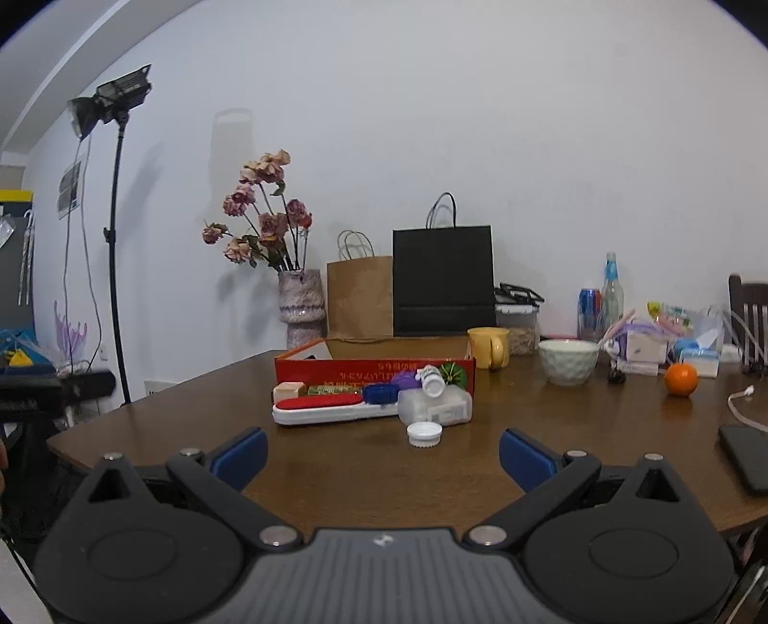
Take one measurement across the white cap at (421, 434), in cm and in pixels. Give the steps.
Real size ~ 3.8 cm
Opposite edges: (408, 434), (441, 434)
Size in pixels = 441 - 408 = 33 px
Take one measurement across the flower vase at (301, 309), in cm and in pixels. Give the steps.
Real size ~ 12.6 cm
Opposite edges: (280, 311), (324, 307)
Size in pixels = sqrt((324 - 280)**2 + (311 - 307)**2) = 44 px
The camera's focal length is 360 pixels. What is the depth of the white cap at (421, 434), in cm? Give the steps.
Depth = focal length * real size / size in pixels = 360 * 3.8 / 33 = 41.5 cm
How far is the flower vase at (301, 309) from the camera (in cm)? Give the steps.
Depth = focal length * real size / size in pixels = 360 * 12.6 / 44 = 103.1 cm
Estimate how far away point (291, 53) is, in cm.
94.4
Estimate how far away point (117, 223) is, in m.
1.28
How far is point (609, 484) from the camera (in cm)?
7.4
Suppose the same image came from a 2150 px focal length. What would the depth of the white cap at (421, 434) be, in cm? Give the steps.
Depth = focal length * real size / size in pixels = 2150 * 3.8 / 33 = 247.6 cm
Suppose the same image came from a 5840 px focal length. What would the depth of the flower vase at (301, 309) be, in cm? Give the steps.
Depth = focal length * real size / size in pixels = 5840 * 12.6 / 44 = 1672.4 cm
